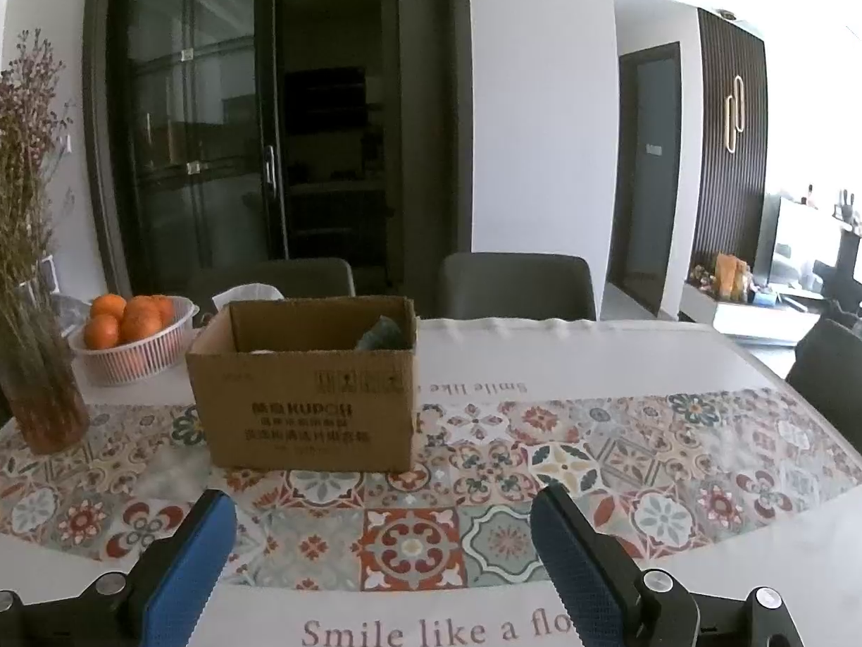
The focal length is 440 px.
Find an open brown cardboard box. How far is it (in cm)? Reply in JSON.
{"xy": [308, 408], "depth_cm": 43.1}
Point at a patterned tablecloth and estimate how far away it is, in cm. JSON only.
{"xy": [586, 461], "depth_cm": 47.1}
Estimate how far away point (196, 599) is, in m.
0.085
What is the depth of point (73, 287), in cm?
163.1
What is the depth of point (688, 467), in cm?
43.9
